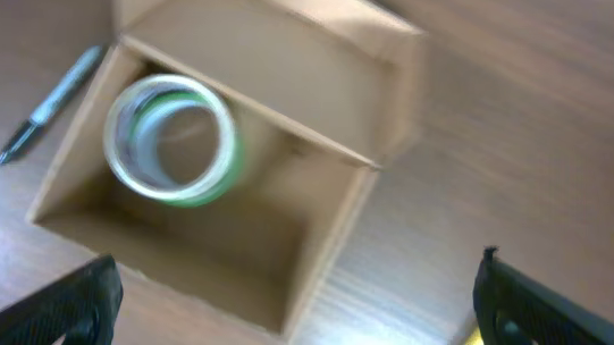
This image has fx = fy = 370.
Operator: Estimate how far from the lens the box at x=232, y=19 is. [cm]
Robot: Roughly 29.2 cm.
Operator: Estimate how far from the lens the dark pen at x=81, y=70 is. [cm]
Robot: Roughly 33.7 cm.
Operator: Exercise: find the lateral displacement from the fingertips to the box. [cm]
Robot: 5.4 cm left.
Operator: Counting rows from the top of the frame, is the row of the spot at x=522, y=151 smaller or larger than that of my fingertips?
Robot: Smaller.
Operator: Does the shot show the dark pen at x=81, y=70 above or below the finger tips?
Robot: Above.
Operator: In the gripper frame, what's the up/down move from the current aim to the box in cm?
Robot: 3.6 cm up.
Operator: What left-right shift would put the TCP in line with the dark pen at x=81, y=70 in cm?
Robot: 20.2 cm left.
